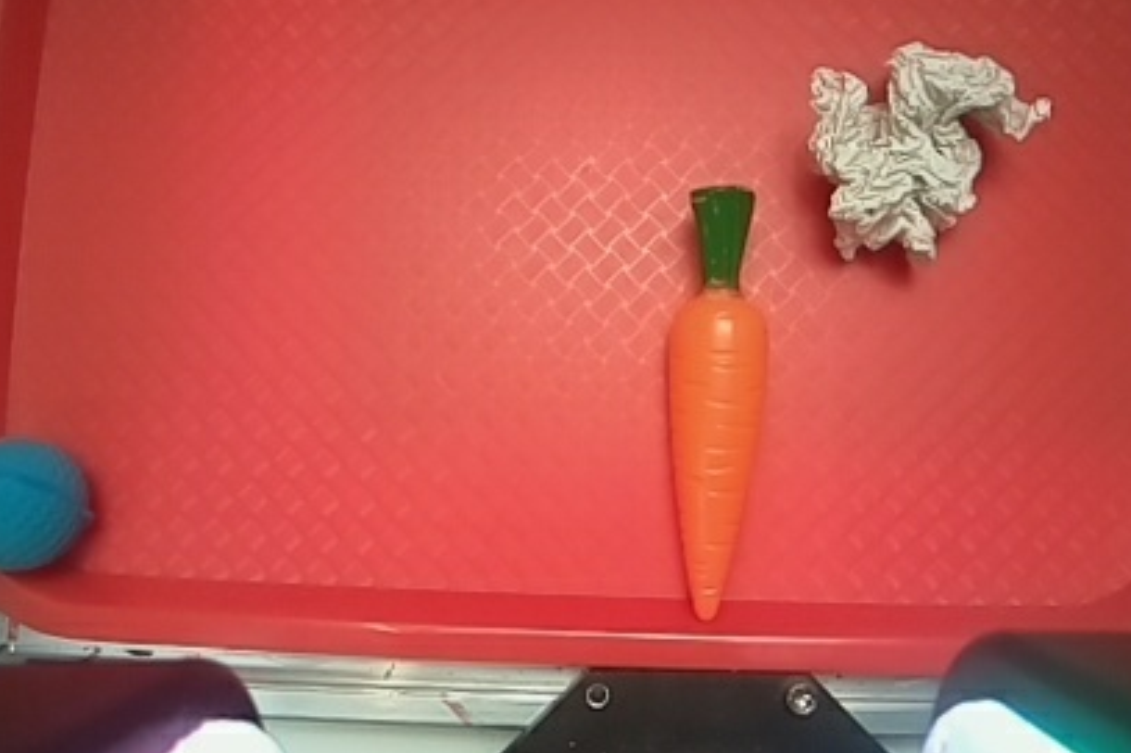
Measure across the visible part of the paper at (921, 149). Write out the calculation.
Actual size ≈ 7.2 cm
Edge pixels: (825, 175), (1048, 116)
Size in the image = sqrt((1048 - 825)^2 + (175 - 116)^2) = 231 px
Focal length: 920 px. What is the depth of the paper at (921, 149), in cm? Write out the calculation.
Depth = focal length * actual size / size in the image = 920 * 7.2 / 231 = 28.7 cm
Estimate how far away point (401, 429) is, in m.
0.293
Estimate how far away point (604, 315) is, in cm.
29.5
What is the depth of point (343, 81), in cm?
30.6
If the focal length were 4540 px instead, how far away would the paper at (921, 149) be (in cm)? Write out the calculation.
Depth = focal length * actual size / size in the image = 4540 * 7.2 / 231 = 141.5 cm
